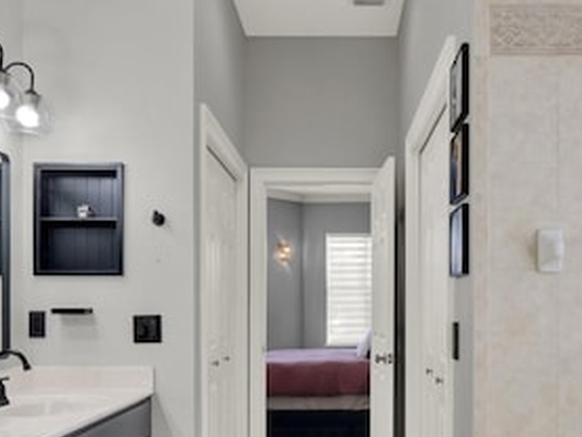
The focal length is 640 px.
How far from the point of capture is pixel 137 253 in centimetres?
277

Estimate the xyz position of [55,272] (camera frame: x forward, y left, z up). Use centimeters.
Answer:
(277, 98, -24)

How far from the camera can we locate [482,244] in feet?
5.99

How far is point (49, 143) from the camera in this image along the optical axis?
2867 mm

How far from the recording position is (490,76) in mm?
1902

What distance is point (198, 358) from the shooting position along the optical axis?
2.75 m

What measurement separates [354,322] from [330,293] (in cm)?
44

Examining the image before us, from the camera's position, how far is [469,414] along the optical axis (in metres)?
1.86

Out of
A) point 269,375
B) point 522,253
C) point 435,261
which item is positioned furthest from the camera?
point 269,375

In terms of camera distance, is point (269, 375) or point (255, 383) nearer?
point (255, 383)

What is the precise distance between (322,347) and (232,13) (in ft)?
14.1

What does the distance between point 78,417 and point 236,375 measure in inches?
72.1

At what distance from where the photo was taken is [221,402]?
3.40 meters

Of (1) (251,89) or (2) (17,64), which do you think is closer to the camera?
(2) (17,64)

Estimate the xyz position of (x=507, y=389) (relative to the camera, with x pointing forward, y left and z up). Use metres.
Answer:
(1.77, -0.63, -0.50)

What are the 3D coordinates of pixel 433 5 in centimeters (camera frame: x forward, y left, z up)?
(263, -57, 82)

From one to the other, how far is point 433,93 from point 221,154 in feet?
4.11

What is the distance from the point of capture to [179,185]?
9.16 feet

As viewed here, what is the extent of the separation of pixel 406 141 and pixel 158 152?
1.27 meters

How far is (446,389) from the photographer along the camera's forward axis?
2286 millimetres

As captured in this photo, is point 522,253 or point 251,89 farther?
point 251,89

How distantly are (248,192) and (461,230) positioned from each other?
2171mm

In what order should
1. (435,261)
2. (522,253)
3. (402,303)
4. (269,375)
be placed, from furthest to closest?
(269,375), (402,303), (435,261), (522,253)
